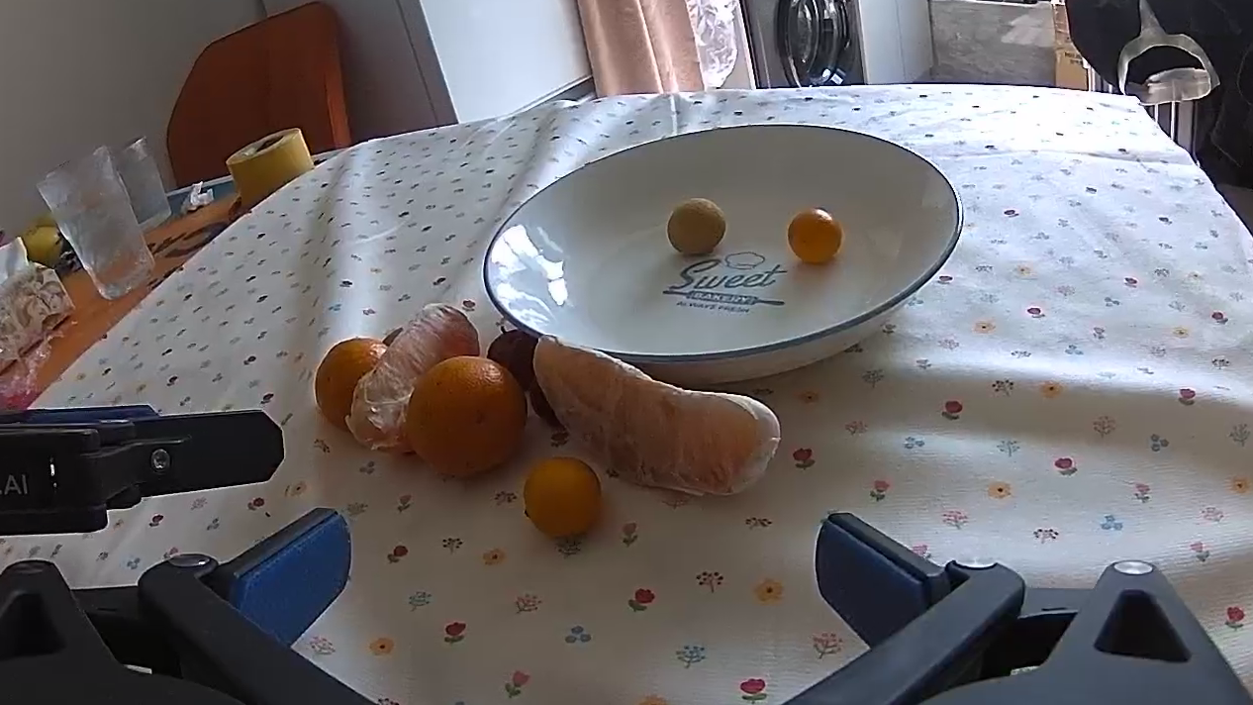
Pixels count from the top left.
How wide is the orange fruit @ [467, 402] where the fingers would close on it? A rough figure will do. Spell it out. Four centimetres
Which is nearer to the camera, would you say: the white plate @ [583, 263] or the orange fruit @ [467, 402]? The orange fruit
